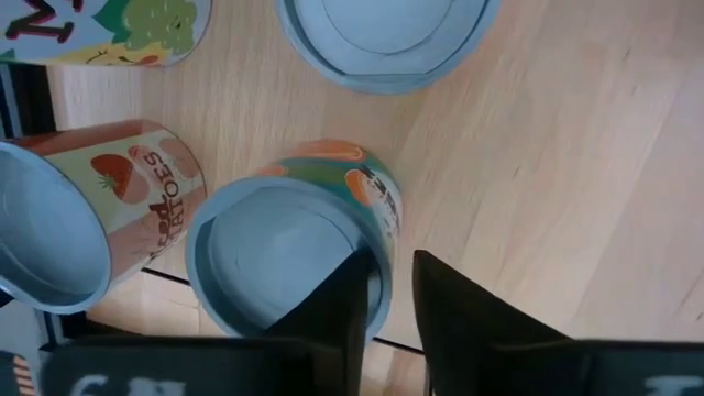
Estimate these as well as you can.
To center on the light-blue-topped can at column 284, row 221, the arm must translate left.
